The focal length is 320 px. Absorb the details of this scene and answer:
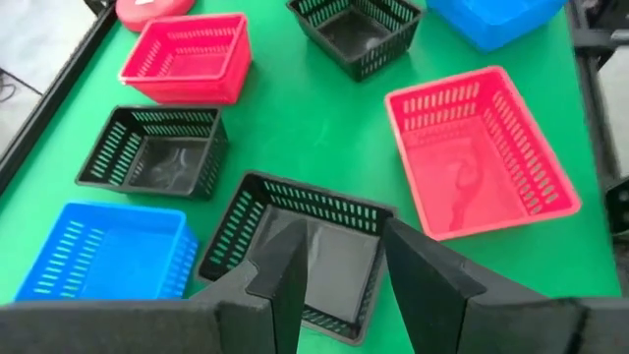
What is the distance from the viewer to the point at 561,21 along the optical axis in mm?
378

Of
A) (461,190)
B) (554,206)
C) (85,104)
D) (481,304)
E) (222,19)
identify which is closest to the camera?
(481,304)

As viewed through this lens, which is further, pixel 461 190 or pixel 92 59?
pixel 92 59

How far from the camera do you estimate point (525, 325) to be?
4.4 centimetres

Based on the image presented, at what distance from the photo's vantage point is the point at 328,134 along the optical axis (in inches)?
14.84

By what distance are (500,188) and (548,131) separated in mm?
85

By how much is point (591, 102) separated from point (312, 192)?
1.013 feet

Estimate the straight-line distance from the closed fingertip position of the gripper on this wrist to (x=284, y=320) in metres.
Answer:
0.045

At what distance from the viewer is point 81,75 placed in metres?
0.530

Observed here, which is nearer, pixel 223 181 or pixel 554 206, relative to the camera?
pixel 554 206

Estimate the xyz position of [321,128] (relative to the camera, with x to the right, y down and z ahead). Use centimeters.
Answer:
(0.6, -6.3, 38.3)

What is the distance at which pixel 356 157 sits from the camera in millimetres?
356

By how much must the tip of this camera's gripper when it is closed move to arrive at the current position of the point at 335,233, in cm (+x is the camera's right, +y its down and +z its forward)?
(0.9, 3.4, 21.1)

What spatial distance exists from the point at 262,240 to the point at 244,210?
1.58 inches

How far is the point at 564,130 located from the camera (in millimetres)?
319

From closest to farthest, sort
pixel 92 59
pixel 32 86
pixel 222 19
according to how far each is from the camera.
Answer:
1. pixel 222 19
2. pixel 92 59
3. pixel 32 86

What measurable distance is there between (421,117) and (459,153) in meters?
0.055

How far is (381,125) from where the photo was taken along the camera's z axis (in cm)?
36.8

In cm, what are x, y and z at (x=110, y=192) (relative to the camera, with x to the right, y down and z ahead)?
(-26.4, 1.4, 40.4)

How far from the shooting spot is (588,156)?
0.993 feet

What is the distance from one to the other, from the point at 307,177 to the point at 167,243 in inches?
6.67

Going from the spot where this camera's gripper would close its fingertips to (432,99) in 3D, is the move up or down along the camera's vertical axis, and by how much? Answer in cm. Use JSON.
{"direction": "up", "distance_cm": 9.9}

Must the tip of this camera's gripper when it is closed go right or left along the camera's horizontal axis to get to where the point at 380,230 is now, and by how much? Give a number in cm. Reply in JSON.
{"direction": "right", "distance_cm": 4.9}

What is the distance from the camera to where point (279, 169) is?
368 millimetres

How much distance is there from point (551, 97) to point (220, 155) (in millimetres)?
373

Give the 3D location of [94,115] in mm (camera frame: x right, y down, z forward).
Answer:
(-336, -99, 476)

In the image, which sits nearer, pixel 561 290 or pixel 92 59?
pixel 561 290
